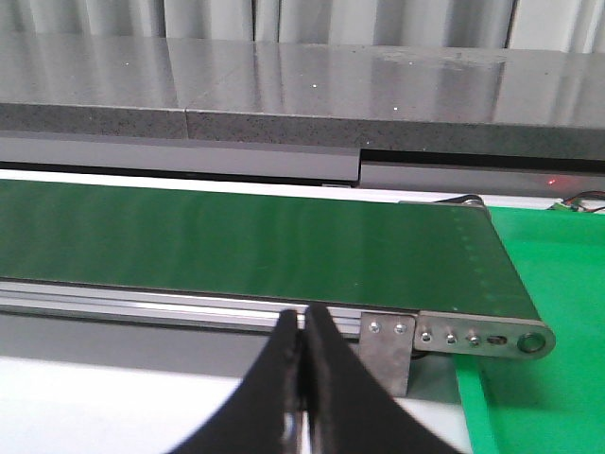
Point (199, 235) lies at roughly 37.0 cm from the camera.
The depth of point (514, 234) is 49.5 cm.
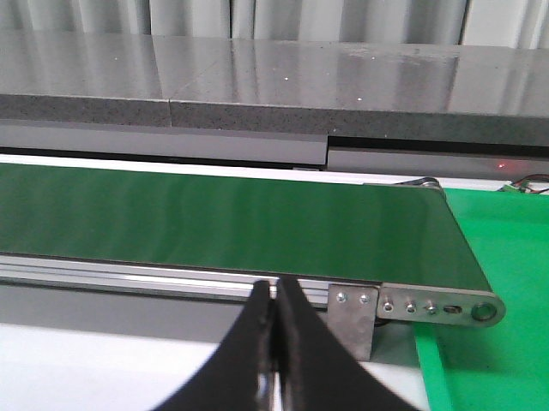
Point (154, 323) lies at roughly 35.4 cm from the camera.
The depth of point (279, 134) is 59.8 cm.
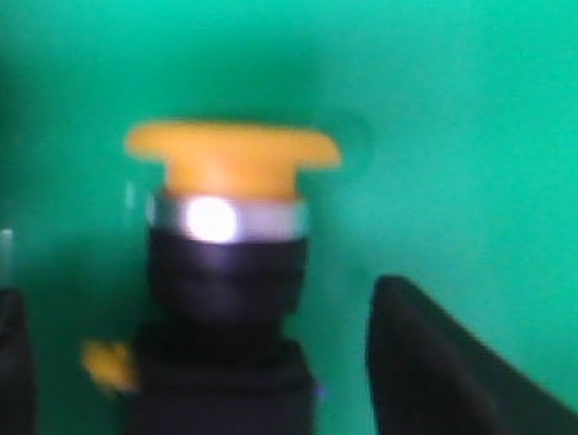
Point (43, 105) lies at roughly 14.7 cm from the camera.
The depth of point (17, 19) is 14.5 cm.
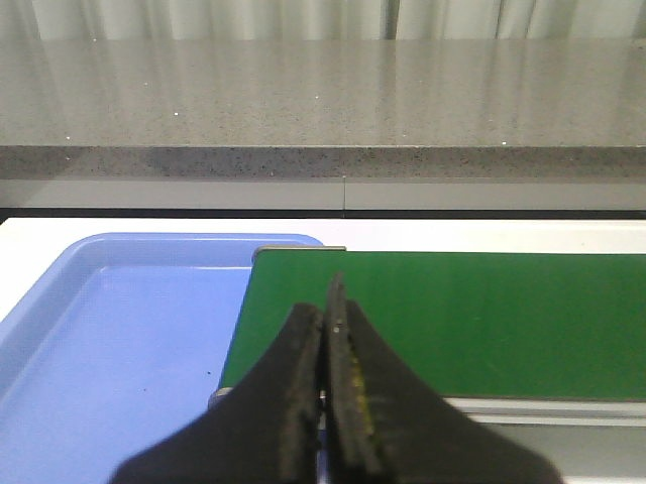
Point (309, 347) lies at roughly 9.0 cm from the camera.
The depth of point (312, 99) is 68.1 cm.
